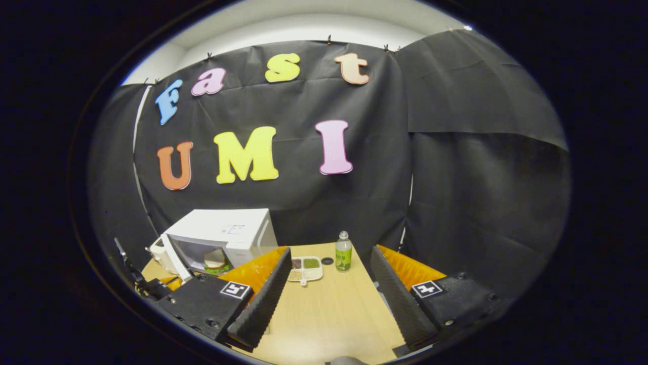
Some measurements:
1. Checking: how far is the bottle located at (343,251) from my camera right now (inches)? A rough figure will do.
approx. 20 inches
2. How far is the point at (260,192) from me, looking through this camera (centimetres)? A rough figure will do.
approx. 79 centimetres
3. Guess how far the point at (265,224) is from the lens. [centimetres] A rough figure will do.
approx. 57 centimetres
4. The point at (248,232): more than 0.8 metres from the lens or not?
no
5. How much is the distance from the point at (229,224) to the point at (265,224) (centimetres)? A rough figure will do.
approx. 14 centimetres
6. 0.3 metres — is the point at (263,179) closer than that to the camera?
no
